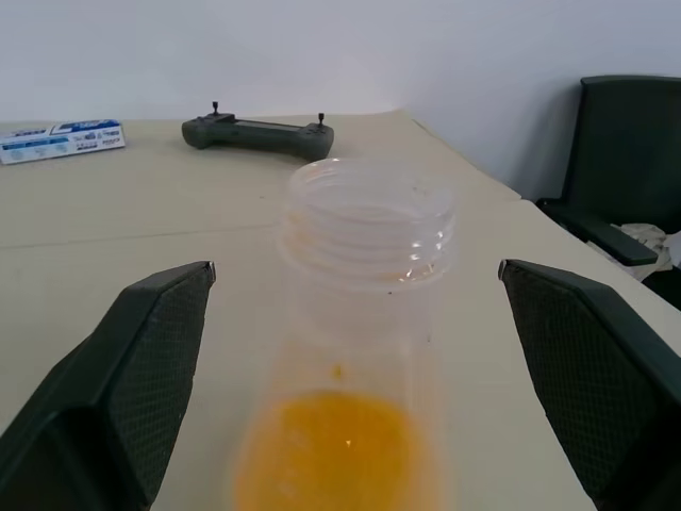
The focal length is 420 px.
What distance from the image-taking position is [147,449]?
6.5 centimetres

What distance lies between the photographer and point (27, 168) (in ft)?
1.739

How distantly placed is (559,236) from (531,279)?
0.415 m

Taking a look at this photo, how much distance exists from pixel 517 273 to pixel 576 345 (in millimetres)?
27

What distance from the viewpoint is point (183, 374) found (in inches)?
3.11

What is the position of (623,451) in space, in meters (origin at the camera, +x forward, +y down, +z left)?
(0.062, 0.029, -0.043)

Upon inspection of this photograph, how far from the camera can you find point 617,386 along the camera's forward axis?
0.062 metres

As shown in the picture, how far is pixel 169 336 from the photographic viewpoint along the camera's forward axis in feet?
0.241

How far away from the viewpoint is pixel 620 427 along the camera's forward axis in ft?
0.203

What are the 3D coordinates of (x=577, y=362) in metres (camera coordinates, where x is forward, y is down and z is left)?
(0.071, 0.018, -0.041)

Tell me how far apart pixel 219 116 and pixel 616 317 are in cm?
65.9

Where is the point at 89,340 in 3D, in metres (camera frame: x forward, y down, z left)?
(0.063, 0.013, 0.037)

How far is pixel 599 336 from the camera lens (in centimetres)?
6.6

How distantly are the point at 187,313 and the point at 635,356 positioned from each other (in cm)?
7.7

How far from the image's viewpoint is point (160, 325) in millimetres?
70

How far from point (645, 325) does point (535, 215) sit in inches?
18.82

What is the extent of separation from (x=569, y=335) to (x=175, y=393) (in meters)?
0.071

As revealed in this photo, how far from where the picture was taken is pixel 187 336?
0.272 ft
